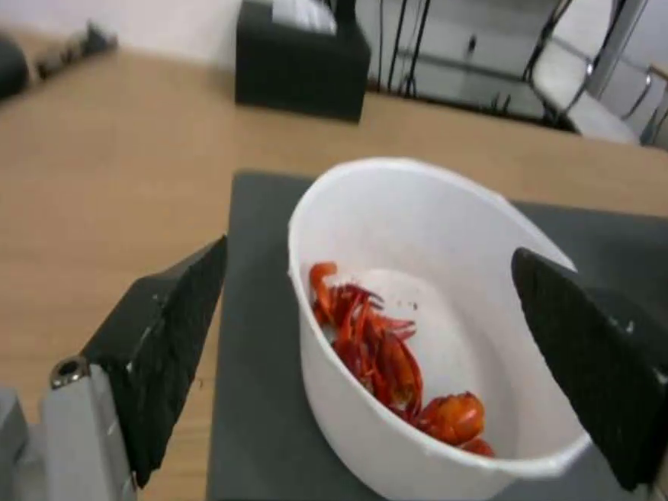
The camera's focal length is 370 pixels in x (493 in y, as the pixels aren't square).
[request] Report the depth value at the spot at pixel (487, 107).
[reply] Approx. 314 cm
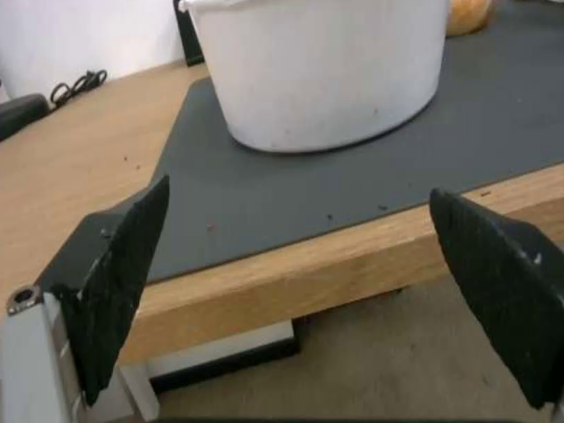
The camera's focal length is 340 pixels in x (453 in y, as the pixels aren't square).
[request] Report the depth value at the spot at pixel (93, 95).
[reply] Approx. 65 cm
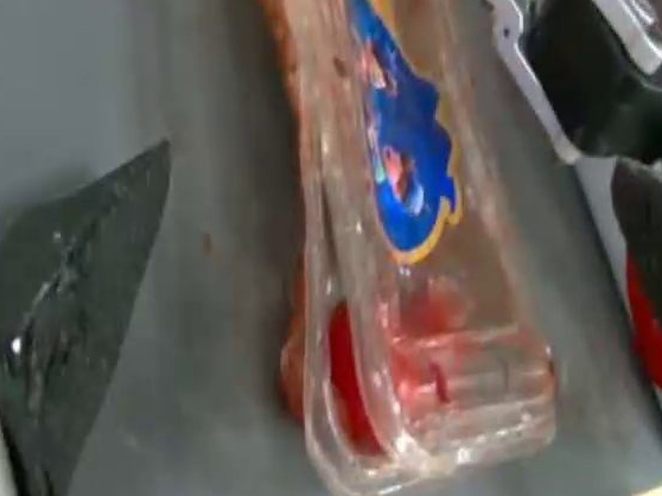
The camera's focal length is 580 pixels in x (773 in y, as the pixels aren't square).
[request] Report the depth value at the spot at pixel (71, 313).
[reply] Approx. 9 cm
